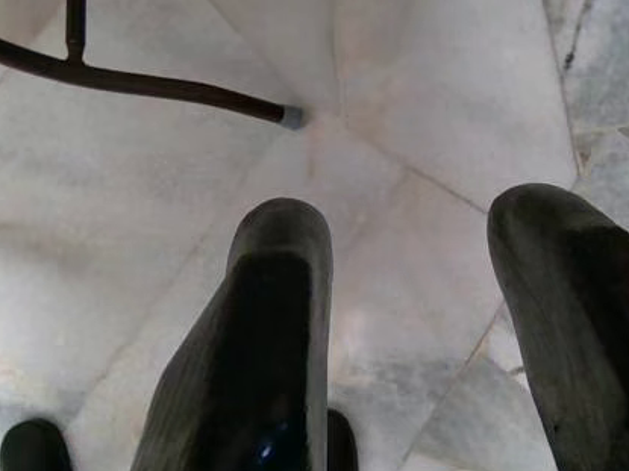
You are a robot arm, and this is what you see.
Between pixel [87, 68] and pixel [18, 336], the one closer to the camera is pixel [87, 68].
The z-distance from the camera to the pale tiled floor at pixel [244, 56] is 725 mm.
From the pale tiled floor at pixel [244, 56] to pixel [144, 315] it is 320 mm.
The distance of pixel [406, 241] from pixel [18, 336] is about 443 mm.
The distance from the camera to pixel [406, 241] is 676 mm.
